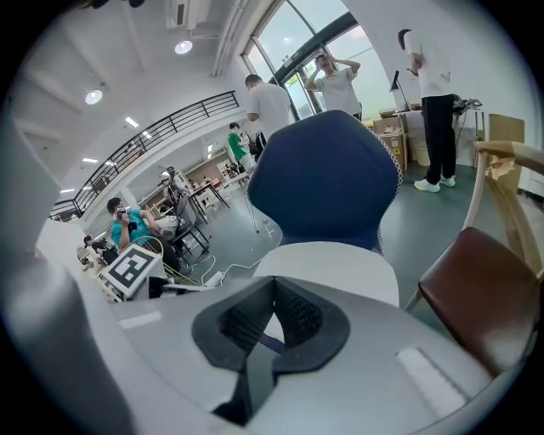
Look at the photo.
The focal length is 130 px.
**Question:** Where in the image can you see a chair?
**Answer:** 327,178

